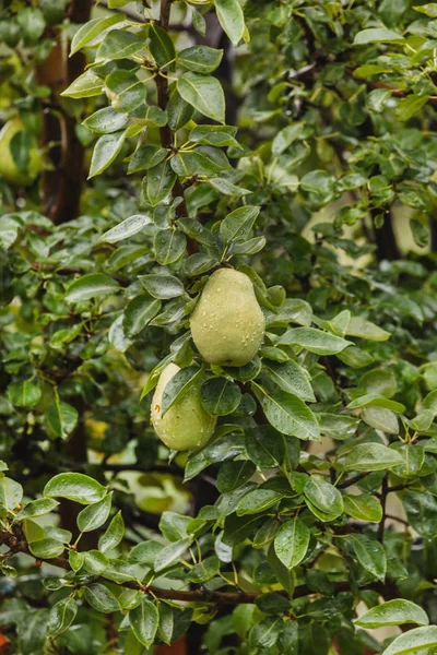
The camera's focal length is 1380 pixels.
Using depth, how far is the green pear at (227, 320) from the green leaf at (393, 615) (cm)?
30.3 centimetres
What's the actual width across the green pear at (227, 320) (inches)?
2.6 inches
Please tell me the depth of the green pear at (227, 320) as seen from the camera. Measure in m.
1.239 metres
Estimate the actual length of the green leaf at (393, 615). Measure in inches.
2.5 inches
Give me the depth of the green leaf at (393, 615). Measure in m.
1.235 metres
